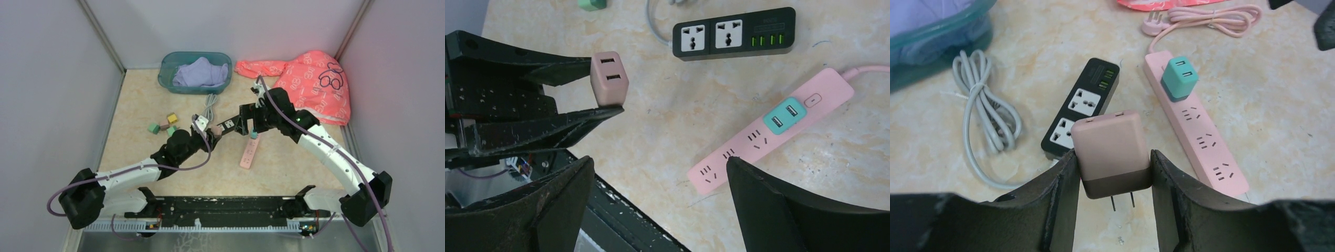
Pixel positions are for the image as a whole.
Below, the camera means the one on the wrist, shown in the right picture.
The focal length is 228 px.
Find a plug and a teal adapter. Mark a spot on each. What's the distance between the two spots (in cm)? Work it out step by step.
Plug: pixel (1108, 142), depth: about 12.4 cm
Teal adapter: pixel (1179, 79), depth: about 27.3 cm
Difference in the image plane: about 10.4 cm
Depth difference = 27.3 - 12.4 = 14.9 cm
Distance = sqrt(difference in the image plane^2 + depth difference^2) = sqrt(10.4^2 + 14.9^2) = 18.2 cm
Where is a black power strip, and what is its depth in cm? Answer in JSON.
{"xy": [1081, 110], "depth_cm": 29.3}
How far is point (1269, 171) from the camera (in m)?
0.305
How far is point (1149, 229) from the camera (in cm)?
26.3
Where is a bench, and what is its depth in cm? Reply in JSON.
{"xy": [1268, 105], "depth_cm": 35.5}
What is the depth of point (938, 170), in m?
0.276
